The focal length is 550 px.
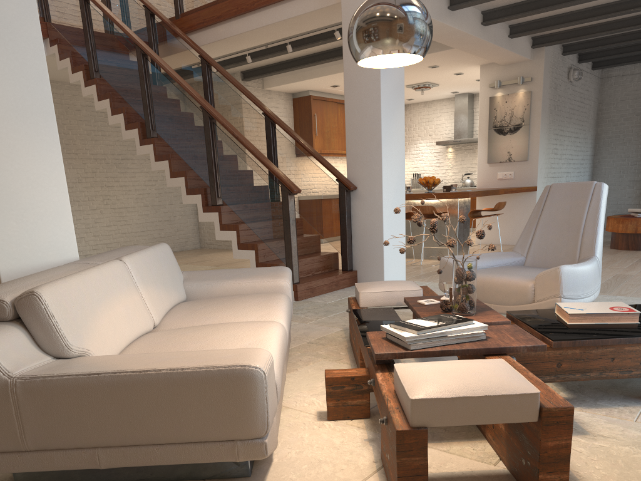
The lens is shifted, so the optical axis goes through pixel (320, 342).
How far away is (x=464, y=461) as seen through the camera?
210 cm

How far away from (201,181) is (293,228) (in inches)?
60.5

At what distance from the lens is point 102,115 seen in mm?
9161

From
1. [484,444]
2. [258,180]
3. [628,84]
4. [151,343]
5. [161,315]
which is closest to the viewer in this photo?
[484,444]

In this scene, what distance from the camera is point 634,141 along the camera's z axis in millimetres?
10428

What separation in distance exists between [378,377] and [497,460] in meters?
0.55

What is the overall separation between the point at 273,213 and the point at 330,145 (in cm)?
614

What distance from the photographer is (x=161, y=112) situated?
5980 millimetres

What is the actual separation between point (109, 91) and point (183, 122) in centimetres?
156

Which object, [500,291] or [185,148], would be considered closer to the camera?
[500,291]

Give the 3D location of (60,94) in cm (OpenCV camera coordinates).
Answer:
(-409, -390, 859)

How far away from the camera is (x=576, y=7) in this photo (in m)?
6.75

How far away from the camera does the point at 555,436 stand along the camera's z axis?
170 cm

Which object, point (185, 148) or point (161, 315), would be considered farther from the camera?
point (185, 148)

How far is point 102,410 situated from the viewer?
171cm

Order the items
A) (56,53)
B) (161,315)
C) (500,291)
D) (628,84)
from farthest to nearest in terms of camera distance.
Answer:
(628,84) → (56,53) → (500,291) → (161,315)

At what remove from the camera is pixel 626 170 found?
10.6m

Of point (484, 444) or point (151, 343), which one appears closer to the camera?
point (484, 444)

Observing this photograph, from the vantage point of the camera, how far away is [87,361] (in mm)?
1884

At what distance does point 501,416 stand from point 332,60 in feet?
26.1

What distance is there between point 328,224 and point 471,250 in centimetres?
336

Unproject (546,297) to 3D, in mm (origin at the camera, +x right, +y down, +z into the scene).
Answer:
(1370, -269, 3305)

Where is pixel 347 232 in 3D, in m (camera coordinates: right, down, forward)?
(0.29, -1.18, 5.86)
